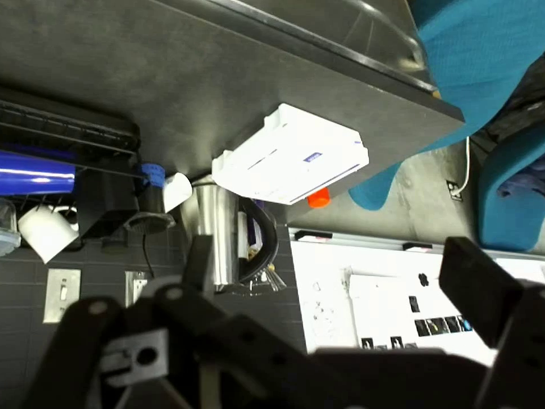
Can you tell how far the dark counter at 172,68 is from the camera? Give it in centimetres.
~59.6 cm
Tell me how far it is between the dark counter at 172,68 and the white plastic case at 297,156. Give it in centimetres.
~29.5 cm
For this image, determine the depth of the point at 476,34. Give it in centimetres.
~130.2 cm
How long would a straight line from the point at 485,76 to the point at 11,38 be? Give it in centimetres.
~149.3 cm
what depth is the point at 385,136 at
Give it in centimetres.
~86.3 cm
